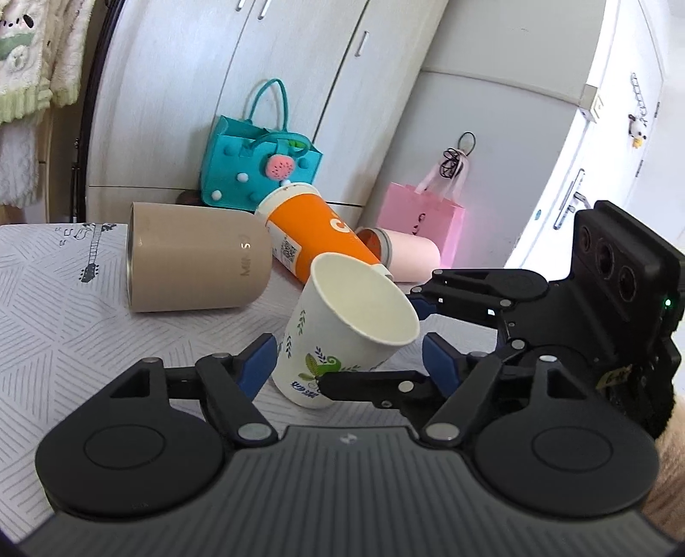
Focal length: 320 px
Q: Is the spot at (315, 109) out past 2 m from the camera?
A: no
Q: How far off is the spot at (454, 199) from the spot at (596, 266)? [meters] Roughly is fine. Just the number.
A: 0.89
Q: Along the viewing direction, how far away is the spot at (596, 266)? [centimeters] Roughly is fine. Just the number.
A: 14
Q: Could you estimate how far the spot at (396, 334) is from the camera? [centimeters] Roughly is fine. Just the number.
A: 18
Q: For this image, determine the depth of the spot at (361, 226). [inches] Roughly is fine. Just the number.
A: 53
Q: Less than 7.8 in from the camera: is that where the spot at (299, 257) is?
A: no
